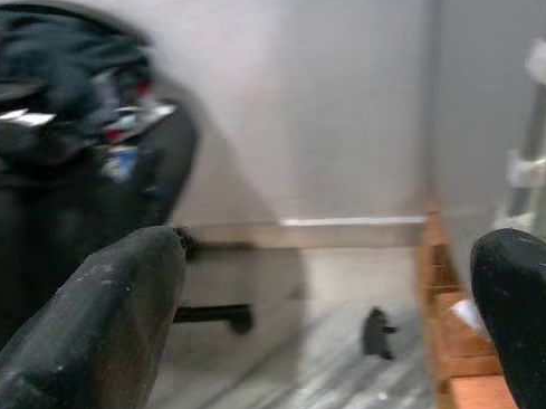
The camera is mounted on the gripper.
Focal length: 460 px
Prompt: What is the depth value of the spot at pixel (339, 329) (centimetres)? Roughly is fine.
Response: It's about 98 cm away.

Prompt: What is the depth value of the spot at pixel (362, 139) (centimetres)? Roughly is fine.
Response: It's about 99 cm away.

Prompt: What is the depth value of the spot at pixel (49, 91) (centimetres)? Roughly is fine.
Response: It's about 69 cm away.

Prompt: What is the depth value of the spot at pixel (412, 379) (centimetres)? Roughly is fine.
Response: It's about 87 cm away.

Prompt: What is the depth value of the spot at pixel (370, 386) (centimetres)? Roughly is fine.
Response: It's about 88 cm away.

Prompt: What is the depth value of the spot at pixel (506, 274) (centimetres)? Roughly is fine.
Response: It's about 8 cm away.

